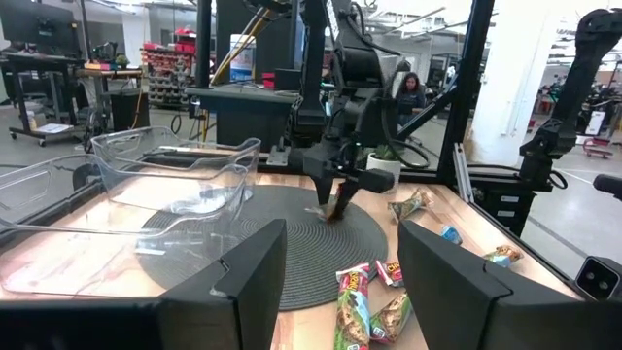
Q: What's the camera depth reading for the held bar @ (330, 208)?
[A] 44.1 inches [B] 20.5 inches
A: B
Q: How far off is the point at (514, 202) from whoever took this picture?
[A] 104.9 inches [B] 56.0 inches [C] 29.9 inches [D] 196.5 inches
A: C
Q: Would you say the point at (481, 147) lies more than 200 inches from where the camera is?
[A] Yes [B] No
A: B
